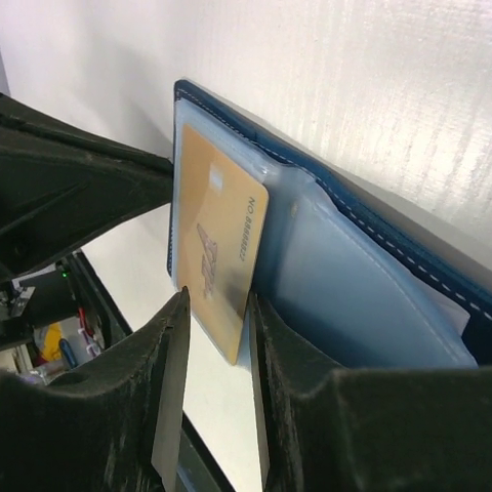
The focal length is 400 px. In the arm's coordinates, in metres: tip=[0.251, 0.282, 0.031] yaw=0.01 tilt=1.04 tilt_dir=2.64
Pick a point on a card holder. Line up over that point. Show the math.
Card holder: at (336, 269)
Spot straight below the gripper: (231, 296)
Offset right in the picture ≈ 0.046 m
Offset up in the picture ≈ 0.032 m
Picture right, in the arm's axes = (cos(yaw), sin(yaw)) = (cos(0.01), sin(0.01)) = (1.000, 0.010)
Picture up, in the arm's axes = (-sin(yaw), cos(yaw)) = (-0.010, 1.000)
Move = offset right × picture right + offset up × picture up = 0.046 × (1.000, 0.010) + 0.032 × (-0.010, 1.000) = (0.046, 0.032) m
Target = tip + move = (0.251, 0.282) + (0.046, 0.032) = (0.297, 0.314) m
Length of the move = √(0.046² + 0.032²) = 0.056 m
Already lined up (within 0.02 m)? 0.056 ≥ 0.02, so no
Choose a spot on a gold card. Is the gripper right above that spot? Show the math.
Gold card: at (222, 202)
Spot straight below the gripper: (231, 296)
Offset right in the picture ≈ -0.004 m
Offset up in the picture ≈ 0.037 m
Picture right, in the arm's axes = (cos(yaw), sin(yaw)) = (cos(0.01), sin(0.01)) = (1.000, 0.010)
Picture up, in the arm's axes = (-sin(yaw), cos(yaw)) = (-0.010, 1.000)
Move = offset right × picture right + offset up × picture up = -0.004 × (1.000, 0.010) + 0.037 × (-0.010, 1.000) = (-0.004, 0.037) m
Target = tip + move = (0.251, 0.282) + (-0.004, 0.037) = (0.247, 0.319) m
Length of the move = √((-0.004)² + 0.037²) = 0.037 m
Lined up (within 0.02 m)? 0.037 ≥ 0.02, so no
